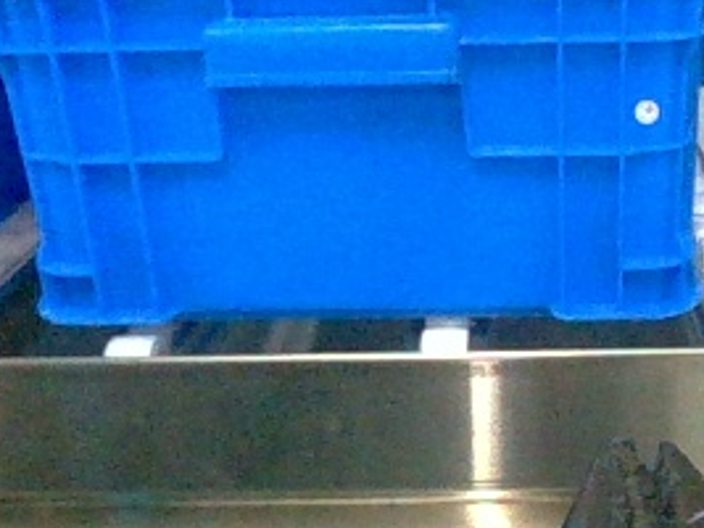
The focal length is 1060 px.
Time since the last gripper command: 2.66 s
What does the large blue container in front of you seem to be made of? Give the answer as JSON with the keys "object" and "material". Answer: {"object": "large blue container", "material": "plastic"}
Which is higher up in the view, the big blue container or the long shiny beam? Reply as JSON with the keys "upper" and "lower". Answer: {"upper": "big blue container", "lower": "long shiny beam"}
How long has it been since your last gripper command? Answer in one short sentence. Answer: It has been 2.66 s since my last gripper command.
Could you check if the rail at (196, 421) is closer to the camera than 200 millimeters? Return a boolean. Answer: False
Depth reading at the spot at (684, 133)? Use millimetres. No need to be exact. Tell me briefly. Answer: The depth is 443 millimeters.
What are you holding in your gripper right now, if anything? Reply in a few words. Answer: Nothing, it looks empty.
Checking: how far is the spot at (291, 62) from my camera right now? Use millimetres. No need to be exact. Tell me briefly. Answer: It's 437 millimeters away.
Has the spot at (552, 315) got more than 250 millimeters of space between it and the camera? Return a boolean. Answer: True
